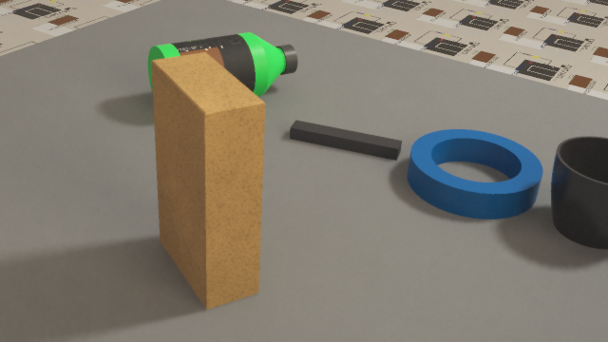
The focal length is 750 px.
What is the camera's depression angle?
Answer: 30°.
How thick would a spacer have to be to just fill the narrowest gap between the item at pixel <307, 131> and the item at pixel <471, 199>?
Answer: 14 mm.
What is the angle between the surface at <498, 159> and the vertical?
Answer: 0°.
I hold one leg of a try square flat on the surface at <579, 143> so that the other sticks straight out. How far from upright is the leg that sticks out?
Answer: 88°.
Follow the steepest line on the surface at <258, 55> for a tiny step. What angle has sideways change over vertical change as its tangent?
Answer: 39°.
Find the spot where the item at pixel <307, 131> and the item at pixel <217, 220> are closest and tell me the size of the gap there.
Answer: 163 mm.
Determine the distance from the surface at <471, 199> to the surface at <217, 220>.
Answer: 230 mm.
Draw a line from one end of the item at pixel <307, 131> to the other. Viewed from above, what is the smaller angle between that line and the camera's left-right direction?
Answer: 18°.
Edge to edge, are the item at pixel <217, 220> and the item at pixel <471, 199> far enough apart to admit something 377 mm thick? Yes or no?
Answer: No.
